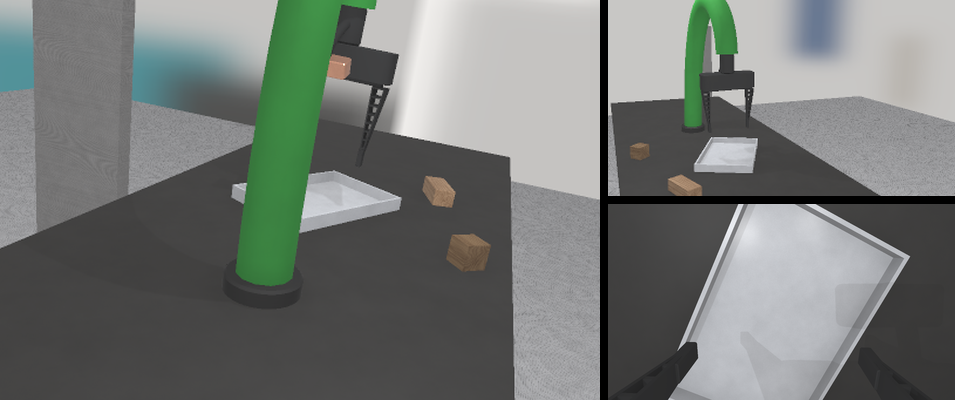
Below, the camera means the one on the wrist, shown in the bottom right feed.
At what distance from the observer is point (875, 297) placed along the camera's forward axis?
0.21 metres

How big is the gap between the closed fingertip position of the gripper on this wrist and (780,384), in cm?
11.3

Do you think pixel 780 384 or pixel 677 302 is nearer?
pixel 677 302

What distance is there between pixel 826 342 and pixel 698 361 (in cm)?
14.2

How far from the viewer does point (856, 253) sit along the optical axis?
0.689ft

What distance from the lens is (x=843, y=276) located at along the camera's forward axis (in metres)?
0.21

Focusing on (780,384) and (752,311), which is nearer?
(752,311)

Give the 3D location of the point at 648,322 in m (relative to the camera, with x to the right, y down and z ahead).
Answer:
(-0.139, 0.021, 0.222)

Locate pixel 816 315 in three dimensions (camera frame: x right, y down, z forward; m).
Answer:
(0.036, 0.014, 0.224)

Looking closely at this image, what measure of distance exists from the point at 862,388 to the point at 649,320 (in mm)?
248

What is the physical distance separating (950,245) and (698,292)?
260 millimetres

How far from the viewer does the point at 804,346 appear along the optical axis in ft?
0.76

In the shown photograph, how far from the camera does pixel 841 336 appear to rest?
231 millimetres

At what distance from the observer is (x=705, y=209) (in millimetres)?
198

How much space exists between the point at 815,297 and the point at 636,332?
0.19 meters

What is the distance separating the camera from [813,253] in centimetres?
20.9

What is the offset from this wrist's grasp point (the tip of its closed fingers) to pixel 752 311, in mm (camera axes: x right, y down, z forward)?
(-28, -25, 75)

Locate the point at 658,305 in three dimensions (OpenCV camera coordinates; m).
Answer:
(-0.126, 0.003, 0.218)

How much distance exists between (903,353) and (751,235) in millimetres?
212

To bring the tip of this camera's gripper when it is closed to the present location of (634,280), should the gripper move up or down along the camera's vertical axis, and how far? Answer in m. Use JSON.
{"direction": "up", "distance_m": 0.056}

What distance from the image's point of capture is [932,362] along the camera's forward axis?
0.806 ft

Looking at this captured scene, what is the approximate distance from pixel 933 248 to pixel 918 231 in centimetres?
2.5

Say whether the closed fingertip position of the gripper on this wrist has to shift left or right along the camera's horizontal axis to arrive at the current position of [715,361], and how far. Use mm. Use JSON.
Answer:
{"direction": "left", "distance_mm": 71}

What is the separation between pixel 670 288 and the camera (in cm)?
21.4
